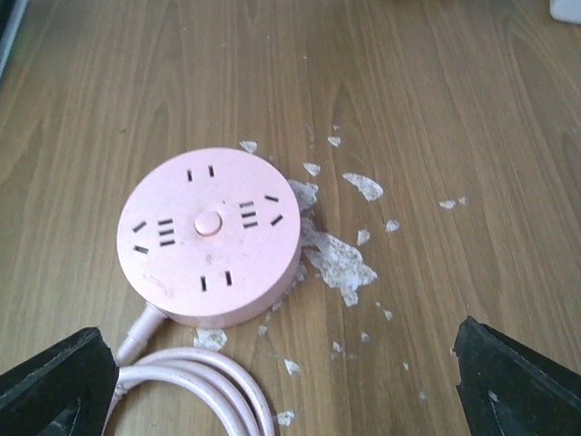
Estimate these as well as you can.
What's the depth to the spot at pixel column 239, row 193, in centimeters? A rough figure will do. about 22 cm
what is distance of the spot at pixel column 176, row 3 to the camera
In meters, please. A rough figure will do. about 0.34 m
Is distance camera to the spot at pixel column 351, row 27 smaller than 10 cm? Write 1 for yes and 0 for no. 0
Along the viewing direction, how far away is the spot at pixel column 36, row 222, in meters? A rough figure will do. about 0.25 m
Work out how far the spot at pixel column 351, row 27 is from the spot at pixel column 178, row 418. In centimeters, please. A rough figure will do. about 30 cm
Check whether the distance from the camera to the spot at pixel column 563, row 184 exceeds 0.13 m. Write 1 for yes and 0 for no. 1
